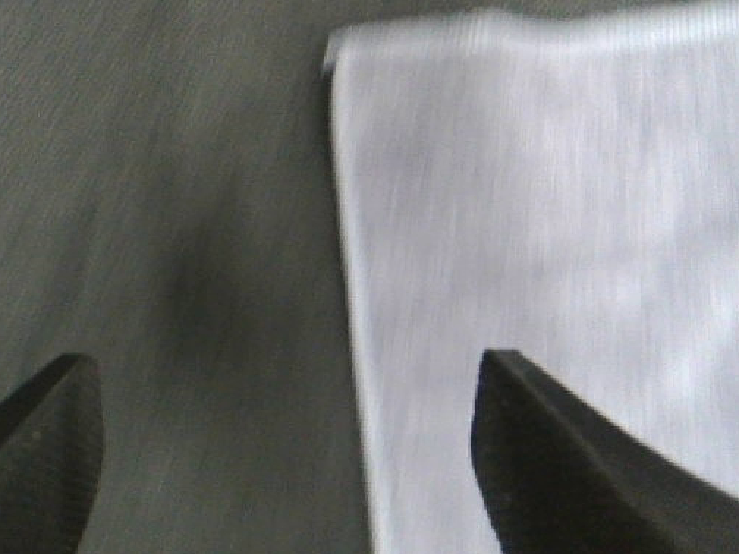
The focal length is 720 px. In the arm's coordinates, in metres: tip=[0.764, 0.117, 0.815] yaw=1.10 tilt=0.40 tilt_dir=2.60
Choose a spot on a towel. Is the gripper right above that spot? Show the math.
Towel: pixel (554, 261)
Where the gripper would land: (271, 338)
Offset right in the picture ≈ 0.080 m
Offset up in the picture ≈ 0.023 m
Picture right, in the arm's axes = (cos(yaw), sin(yaw)) = (cos(1.10), sin(1.10)) = (0.454, 0.891)
Picture up, in the arm's axes = (-sin(yaw), cos(yaw)) = (-0.891, 0.454)
Move = offset right * picture right + offset up * picture up = 0.080 * (0.454, 0.891) + 0.023 * (-0.891, 0.454) = (0.016, 0.082) m
Goal = tip + move = (0.764, 0.117) + (0.016, 0.082) = (0.780, 0.199) m
Length of the move = sqrt(0.016^2 + 0.082^2) = 0.084 m
Lined up (within 0.02 m)? 0.084 >= 0.02, so no
